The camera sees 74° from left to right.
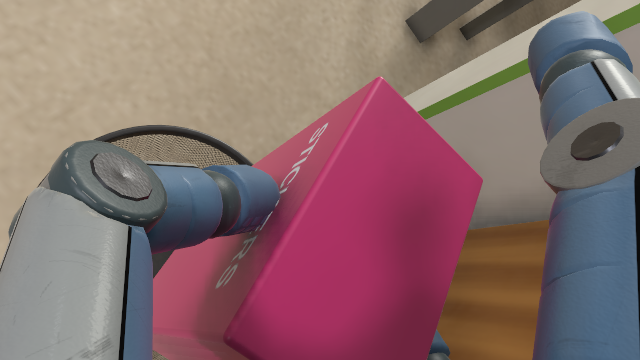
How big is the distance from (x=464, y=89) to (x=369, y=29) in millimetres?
670

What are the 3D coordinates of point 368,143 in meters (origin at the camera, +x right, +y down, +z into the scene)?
(0.015, -0.012, 0.136)

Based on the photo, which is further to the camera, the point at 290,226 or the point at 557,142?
the point at 290,226

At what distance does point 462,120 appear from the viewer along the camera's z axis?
439 millimetres

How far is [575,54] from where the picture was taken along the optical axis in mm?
101

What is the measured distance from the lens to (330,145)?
135 mm

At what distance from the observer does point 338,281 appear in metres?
0.116

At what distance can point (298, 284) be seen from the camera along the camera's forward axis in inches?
4.31

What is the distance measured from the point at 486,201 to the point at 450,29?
837mm

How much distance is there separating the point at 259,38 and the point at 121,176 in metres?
0.839

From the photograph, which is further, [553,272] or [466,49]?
[466,49]

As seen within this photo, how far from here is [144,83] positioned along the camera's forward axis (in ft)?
2.407

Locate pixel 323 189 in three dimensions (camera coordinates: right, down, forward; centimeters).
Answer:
(0.1, 0.3, 12.2)

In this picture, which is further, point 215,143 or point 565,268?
point 215,143

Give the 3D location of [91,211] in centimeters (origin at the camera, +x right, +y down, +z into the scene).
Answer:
(-3.9, 0.5, 7.2)

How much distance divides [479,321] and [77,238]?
1.189ft

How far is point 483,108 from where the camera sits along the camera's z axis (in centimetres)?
41.4

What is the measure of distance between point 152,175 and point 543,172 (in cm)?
7.8

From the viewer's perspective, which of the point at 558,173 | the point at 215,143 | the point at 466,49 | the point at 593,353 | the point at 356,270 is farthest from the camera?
the point at 466,49

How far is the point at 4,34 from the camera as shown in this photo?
64.4 centimetres

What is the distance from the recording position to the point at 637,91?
0.260 ft

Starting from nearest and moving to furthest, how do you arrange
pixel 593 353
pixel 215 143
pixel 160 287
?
pixel 593 353 → pixel 160 287 → pixel 215 143

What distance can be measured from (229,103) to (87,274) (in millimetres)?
773
